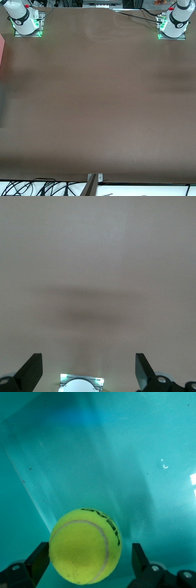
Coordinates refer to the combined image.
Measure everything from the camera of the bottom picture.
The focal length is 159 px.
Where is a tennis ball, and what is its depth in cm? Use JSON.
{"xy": [85, 551], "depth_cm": 12.5}
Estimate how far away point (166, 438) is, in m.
0.139
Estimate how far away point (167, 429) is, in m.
0.137
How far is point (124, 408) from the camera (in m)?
0.140
